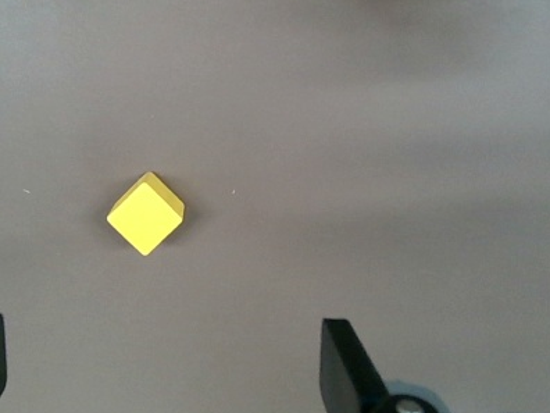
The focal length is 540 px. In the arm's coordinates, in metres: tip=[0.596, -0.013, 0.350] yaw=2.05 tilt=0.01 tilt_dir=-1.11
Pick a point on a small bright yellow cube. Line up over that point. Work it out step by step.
Small bright yellow cube: pixel (149, 210)
Going straight down, the gripper lands at: (193, 155)
Gap right in the image: about -0.037 m
Gap up in the image: about -0.039 m
Image right, in the arm's axes = (cos(yaw), sin(yaw)) = (cos(2.05), sin(2.05)) = (-0.461, 0.887)
Image up, in the arm's axes = (-sin(yaw), cos(yaw)) = (-0.887, -0.461)
Move = gap right * image right + gap up * image up = -0.037 * (-0.461, 0.887) + (-0.039) * (-0.887, -0.461) = (0.052, -0.015) m
Target = tip + move = (0.596, -0.013) + (0.052, -0.015) = (0.648, -0.028) m
Distance to move = sqrt(0.052^2 + (-0.015)^2) = 0.054 m
Lined up before moving (within 0.02 m)? 0.054 >= 0.02, so no
